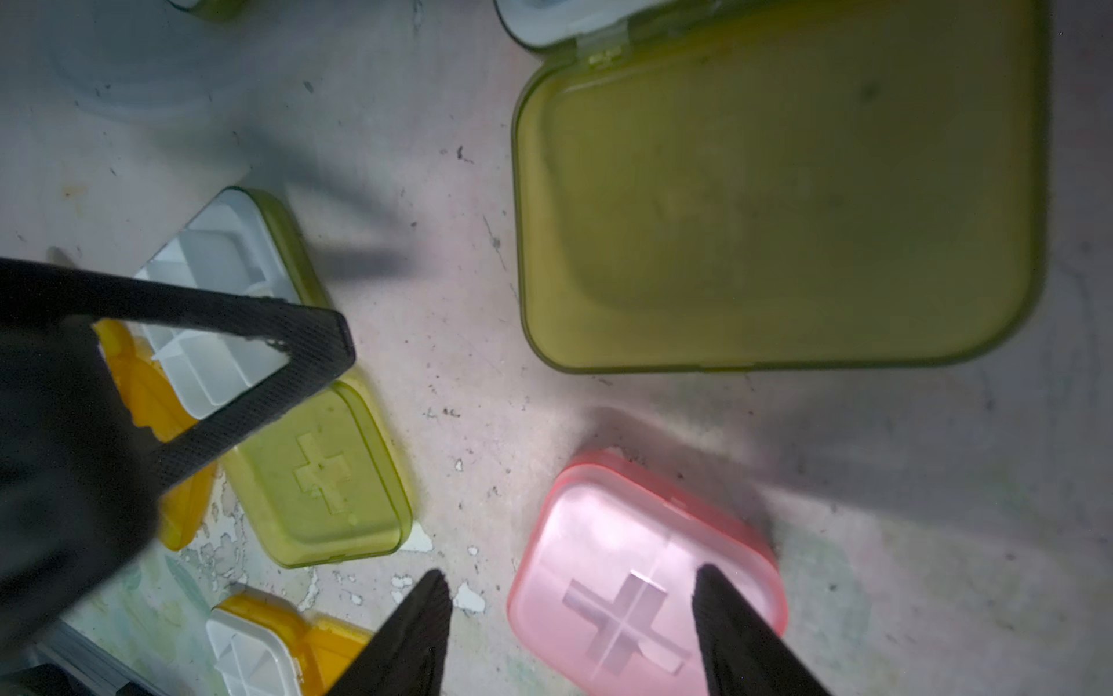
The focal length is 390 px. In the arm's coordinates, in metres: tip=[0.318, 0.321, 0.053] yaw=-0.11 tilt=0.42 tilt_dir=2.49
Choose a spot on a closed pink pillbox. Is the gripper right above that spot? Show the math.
Closed pink pillbox: at (602, 537)
Where the gripper would land: (590, 525)
Error right in the picture ~ 0.003 m
Error up in the picture ~ -0.003 m
Picture right, in the arm's axes = (cos(yaw), sin(yaw)) = (cos(-0.11), sin(-0.11)) = (0.994, -0.110)
Picture up, in the arm's axes = (-sin(yaw), cos(yaw)) = (0.110, 0.994)
Move = error right * picture right + error up * picture up = 0.003 * (0.994, -0.110) + (-0.003) * (0.110, 0.994) = (0.003, -0.003) m
Goal = tip + move = (0.318, 0.321) + (0.003, -0.003) = (0.321, 0.318) m
Distance to move = sqrt(0.003**2 + (-0.003)**2) = 0.004 m
Lined up (within 0.02 m)? 0.004 < 0.02, so yes
